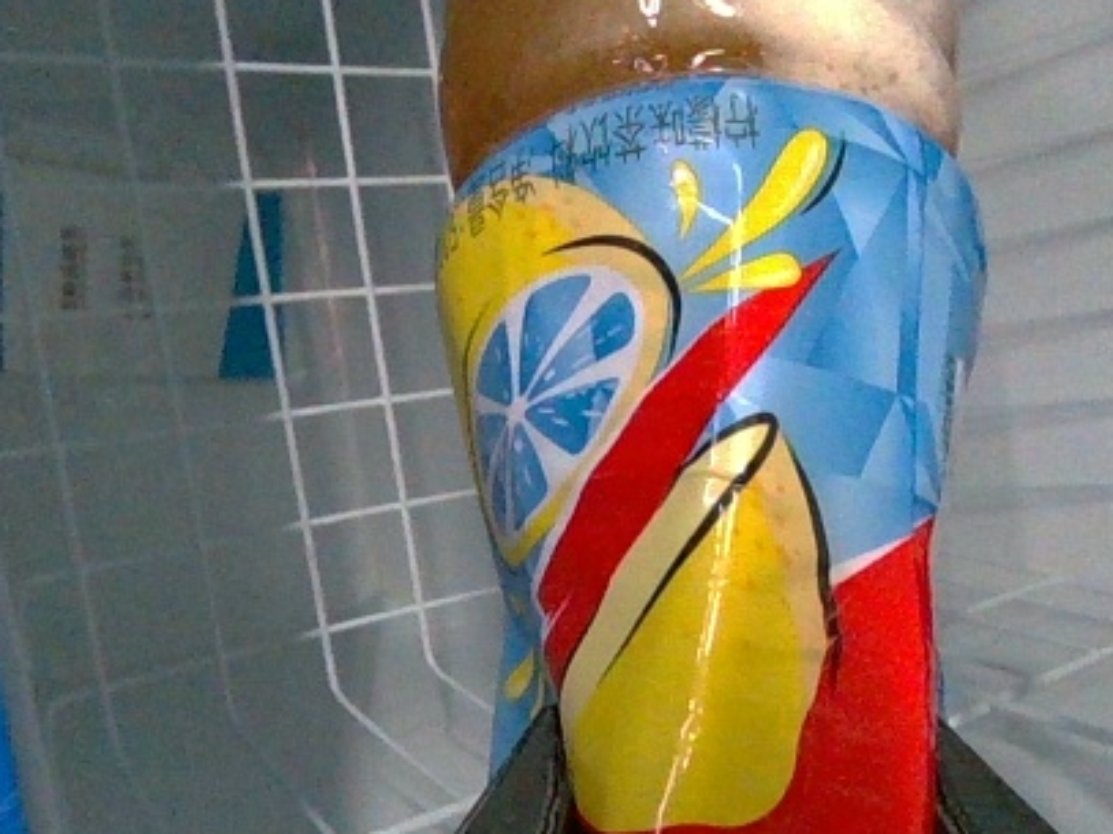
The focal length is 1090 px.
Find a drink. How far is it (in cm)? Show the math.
Position in the image: (712, 247)
Edges: (482, 492), (936, 492)
Apparent size = 936 − 482 = 454 px
Real size ≈ 3.7 cm
Depth = focal length × real size / apparent size = 1090 × 3.7 / 454 = 8.9 cm
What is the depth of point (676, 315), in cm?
8.4
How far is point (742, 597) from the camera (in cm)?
7.9
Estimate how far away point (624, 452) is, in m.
0.083
